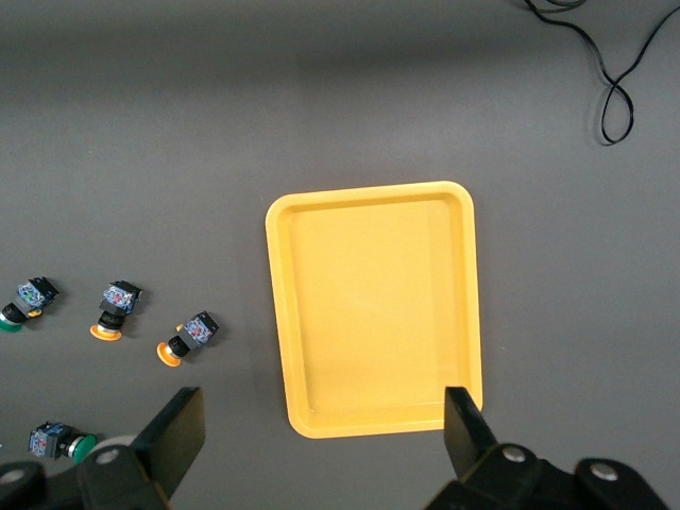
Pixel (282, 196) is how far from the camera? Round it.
56 centimeters

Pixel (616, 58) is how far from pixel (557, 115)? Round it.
10 centimeters

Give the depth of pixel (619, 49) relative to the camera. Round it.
52 centimeters

